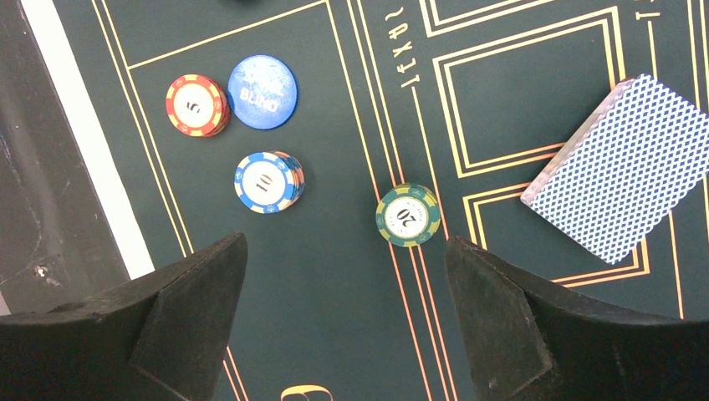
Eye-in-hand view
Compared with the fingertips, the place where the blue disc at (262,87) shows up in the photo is higher.
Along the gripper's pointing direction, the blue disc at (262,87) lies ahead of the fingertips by 13 cm.
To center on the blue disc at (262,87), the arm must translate left.
